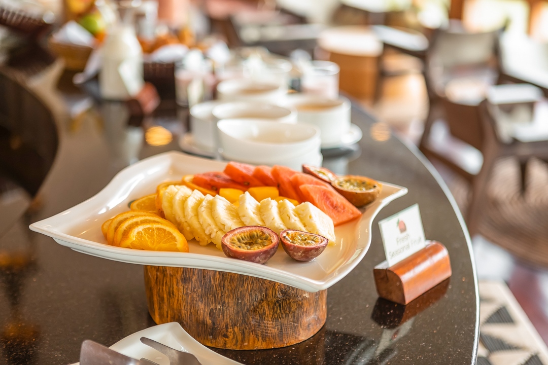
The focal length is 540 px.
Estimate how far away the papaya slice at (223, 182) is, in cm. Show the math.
Edge pixels: (192, 180), (247, 189)
Actual size ≈ 8.8 cm
Size in pixels = sqrt((247 - 192)^2 + (189 - 180)^2) = 56 px
Depth = focal length * actual size / size in pixels = 540 * 8.8 / 56 = 84.9 cm
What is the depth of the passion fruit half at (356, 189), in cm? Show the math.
Edge pixels: (331, 184), (381, 184)
Actual size ≈ 7.9 cm
Size in pixels = 381 - 331 = 50 px
Depth = focal length * actual size / size in pixels = 540 * 7.9 / 50 = 85.3 cm
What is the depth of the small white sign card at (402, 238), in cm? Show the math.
Edge pixels: (416, 203), (388, 266)
Actual size ≈ 10.9 cm
Size in pixels = sqrt((416 - 388)^2 + (266 - 203)^2) = 69 px
Depth = focal length * actual size / size in pixels = 540 * 10.9 / 69 = 85.3 cm
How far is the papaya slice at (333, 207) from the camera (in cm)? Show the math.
Edge pixels: (305, 184), (349, 220)
Actual size ≈ 8.6 cm
Size in pixels = sqrt((349 - 305)^2 + (220 - 184)^2) = 57 px
Depth = focal length * actual size / size in pixels = 540 * 8.6 / 57 = 81.5 cm
